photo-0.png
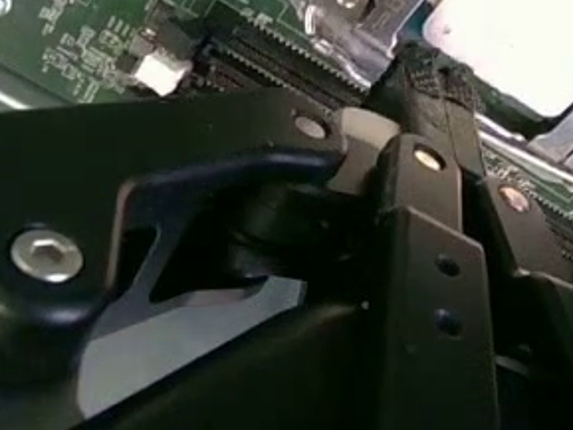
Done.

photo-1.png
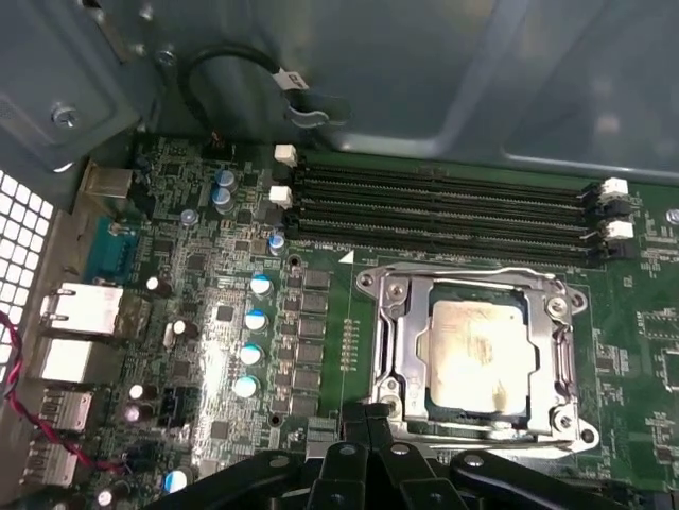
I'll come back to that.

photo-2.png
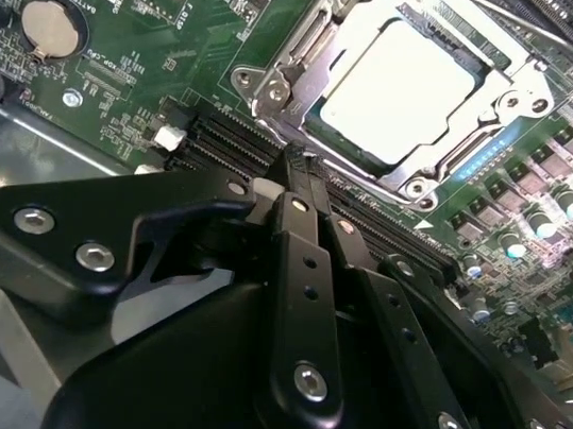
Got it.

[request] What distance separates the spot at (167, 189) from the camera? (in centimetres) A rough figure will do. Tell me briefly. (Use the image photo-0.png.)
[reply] 9cm.
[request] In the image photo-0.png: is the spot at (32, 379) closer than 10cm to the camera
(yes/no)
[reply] Yes.
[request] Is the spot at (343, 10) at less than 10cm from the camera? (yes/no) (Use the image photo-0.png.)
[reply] No.
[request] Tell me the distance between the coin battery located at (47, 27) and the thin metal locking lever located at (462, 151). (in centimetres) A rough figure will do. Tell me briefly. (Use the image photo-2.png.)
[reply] Around 16cm, point to point.
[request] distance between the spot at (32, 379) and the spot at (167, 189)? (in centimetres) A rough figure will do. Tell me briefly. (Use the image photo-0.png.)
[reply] 3cm or so.
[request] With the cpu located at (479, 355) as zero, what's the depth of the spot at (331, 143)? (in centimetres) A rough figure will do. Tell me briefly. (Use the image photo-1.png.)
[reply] by 3cm
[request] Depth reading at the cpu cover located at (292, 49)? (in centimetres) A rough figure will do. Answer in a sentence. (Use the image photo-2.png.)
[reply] The depth is 14cm.
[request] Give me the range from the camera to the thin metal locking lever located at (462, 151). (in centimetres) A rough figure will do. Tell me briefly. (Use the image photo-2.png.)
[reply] Maybe 17cm.
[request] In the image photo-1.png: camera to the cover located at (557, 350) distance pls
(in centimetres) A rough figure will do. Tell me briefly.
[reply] Around 17cm.
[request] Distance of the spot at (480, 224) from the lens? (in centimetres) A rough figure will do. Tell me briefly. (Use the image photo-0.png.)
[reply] About 12cm.
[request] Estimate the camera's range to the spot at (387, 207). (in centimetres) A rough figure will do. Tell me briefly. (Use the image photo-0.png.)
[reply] Roughly 10cm from the viewpoint.
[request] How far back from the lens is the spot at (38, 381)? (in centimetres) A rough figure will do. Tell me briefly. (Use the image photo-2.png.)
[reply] Close to 6cm.
